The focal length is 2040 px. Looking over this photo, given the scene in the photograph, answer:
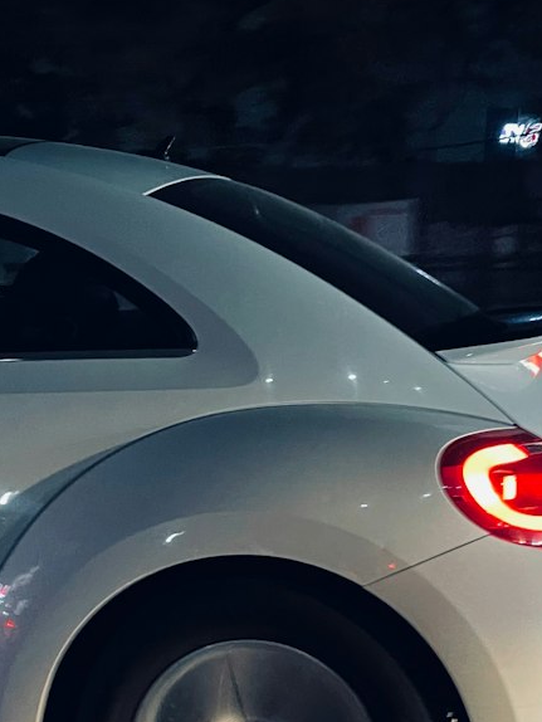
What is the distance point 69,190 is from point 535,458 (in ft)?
3.67

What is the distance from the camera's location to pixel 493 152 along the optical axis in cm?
4212

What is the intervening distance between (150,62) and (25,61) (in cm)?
124

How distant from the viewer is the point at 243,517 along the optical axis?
391 centimetres

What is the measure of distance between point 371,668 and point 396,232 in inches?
765

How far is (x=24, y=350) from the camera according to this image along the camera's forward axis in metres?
4.17

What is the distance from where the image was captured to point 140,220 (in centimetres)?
422

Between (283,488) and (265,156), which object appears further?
(265,156)

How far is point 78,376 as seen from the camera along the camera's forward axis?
13.4ft

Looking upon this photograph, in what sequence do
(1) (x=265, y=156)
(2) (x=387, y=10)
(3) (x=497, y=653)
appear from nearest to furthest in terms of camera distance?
(3) (x=497, y=653) → (2) (x=387, y=10) → (1) (x=265, y=156)

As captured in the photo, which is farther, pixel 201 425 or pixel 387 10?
pixel 387 10

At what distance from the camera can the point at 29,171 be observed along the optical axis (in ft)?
14.1

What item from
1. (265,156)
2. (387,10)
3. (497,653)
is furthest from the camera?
(265,156)

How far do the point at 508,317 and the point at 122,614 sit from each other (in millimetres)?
1119

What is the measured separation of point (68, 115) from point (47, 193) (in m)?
16.3

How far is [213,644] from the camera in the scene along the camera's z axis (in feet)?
13.1

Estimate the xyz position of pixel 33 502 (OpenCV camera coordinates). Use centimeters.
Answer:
(-47, 28, 403)

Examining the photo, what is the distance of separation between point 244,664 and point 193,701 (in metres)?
0.13

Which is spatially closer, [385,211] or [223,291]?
[223,291]

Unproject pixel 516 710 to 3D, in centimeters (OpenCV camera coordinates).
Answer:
(47, 67, 389)

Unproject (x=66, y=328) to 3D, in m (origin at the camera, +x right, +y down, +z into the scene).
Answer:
(-0.42, -0.07, 4.18)

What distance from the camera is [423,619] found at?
12.8 feet

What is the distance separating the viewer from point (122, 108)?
2052 centimetres
